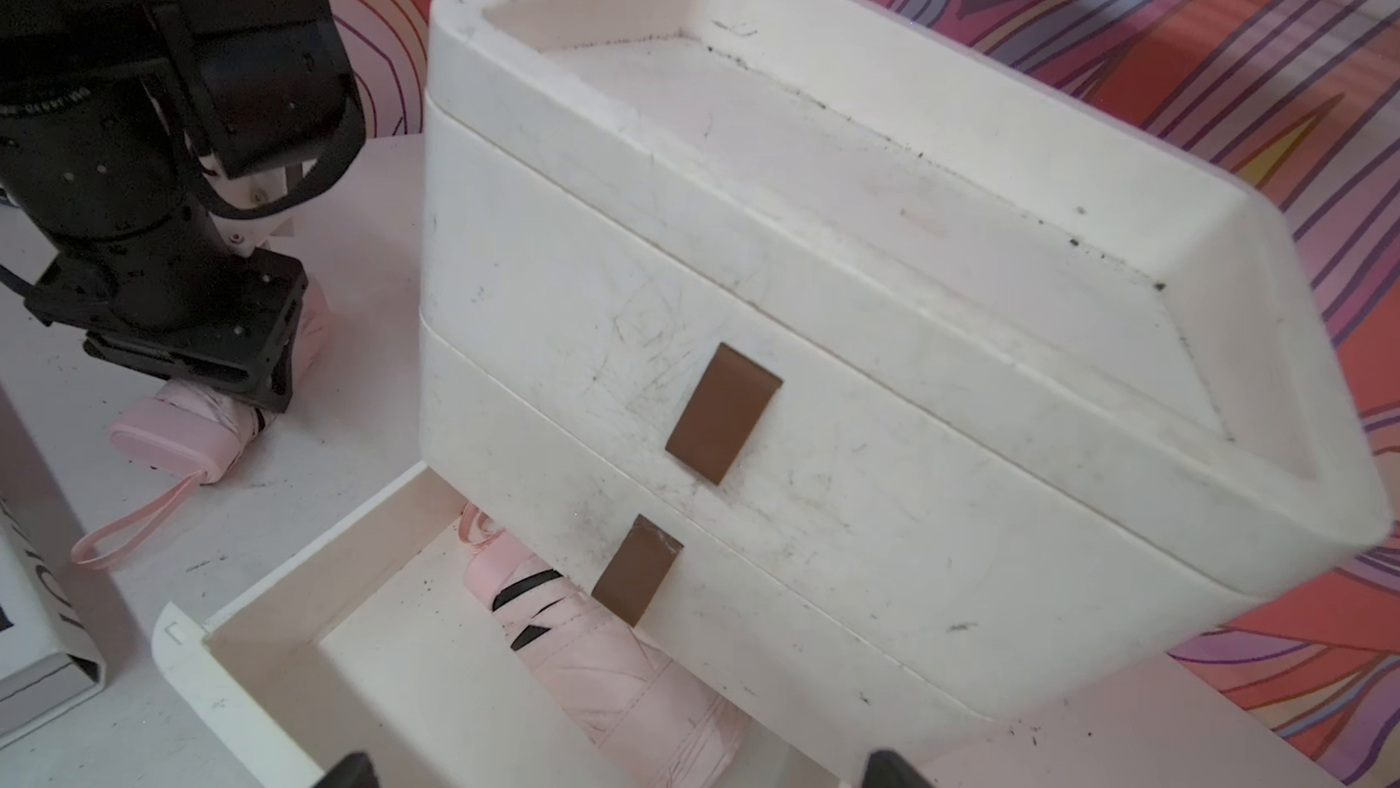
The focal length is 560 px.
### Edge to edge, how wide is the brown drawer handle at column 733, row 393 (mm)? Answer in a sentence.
For the brown drawer handle at column 733, row 393, the width is 20 mm.

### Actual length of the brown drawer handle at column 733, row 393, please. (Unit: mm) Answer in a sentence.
Along its longest axis, the brown drawer handle at column 733, row 393 measures 36 mm.

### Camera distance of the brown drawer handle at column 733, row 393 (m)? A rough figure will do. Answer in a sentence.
The brown drawer handle at column 733, row 393 is at a depth of 0.16 m.

